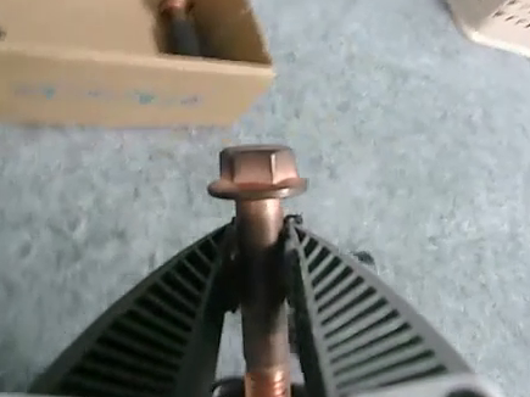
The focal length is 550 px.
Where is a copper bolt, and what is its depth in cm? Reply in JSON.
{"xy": [260, 175], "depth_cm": 11.2}
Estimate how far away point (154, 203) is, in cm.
26.2
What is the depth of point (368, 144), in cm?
37.0
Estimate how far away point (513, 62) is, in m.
0.564
